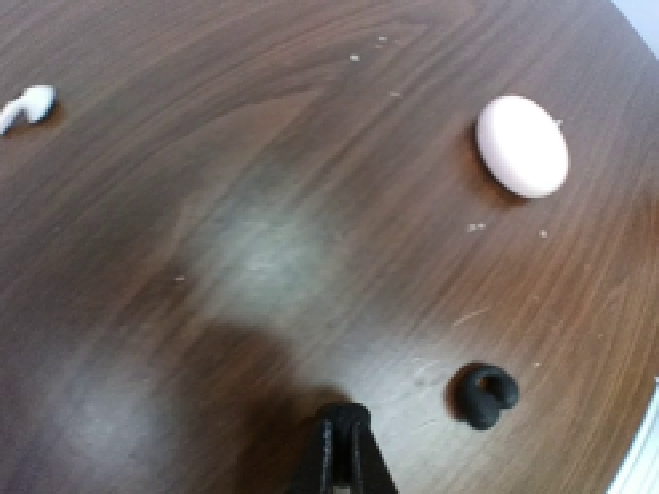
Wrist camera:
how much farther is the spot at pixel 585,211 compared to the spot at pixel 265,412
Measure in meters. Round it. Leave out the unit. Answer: 0.05
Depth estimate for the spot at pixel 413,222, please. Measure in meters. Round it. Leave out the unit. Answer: 0.13
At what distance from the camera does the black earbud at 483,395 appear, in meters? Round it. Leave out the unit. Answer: 0.11
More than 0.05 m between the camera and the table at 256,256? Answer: Yes
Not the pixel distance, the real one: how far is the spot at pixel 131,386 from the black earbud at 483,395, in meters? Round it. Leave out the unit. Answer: 0.12
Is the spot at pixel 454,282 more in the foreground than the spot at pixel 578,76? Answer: Yes
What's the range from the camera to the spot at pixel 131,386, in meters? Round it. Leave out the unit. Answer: 0.09
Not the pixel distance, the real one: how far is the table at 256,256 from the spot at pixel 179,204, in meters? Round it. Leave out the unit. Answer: 0.03
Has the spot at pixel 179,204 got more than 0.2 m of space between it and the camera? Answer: No
